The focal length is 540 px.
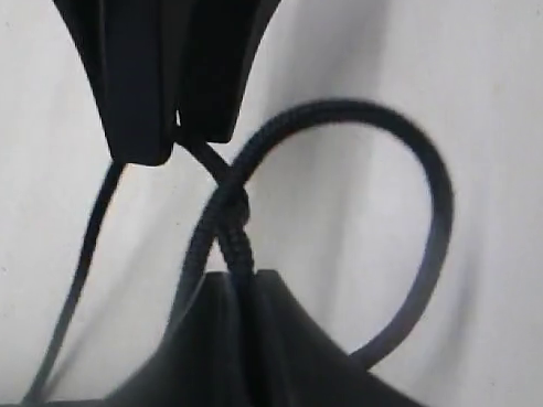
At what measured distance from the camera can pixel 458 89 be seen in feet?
0.865

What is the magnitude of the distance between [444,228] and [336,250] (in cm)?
4.9

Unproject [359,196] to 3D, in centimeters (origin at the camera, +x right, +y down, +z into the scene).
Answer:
(4.2, -0.3, 26.4)

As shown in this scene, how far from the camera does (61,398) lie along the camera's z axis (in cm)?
28.5

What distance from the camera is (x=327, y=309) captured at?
25.2 cm

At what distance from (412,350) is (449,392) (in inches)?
0.81

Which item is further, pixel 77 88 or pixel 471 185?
pixel 77 88

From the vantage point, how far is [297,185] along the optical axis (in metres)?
0.277

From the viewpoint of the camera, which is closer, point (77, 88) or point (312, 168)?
point (312, 168)

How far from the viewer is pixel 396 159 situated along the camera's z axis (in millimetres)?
263

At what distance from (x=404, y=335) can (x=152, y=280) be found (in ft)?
0.431

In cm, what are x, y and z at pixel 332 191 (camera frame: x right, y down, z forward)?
(3.0, -0.6, 27.0)

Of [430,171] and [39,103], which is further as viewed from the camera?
[39,103]

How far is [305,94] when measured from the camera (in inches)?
11.51

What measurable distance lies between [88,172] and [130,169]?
31 mm

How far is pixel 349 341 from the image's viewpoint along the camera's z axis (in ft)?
0.801

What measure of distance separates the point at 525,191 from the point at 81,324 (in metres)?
0.231

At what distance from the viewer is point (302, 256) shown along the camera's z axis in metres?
0.264

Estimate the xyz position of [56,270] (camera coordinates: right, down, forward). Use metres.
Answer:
(-0.126, 0.040, 0.315)

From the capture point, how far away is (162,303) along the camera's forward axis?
282 mm

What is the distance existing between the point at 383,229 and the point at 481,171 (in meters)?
0.050
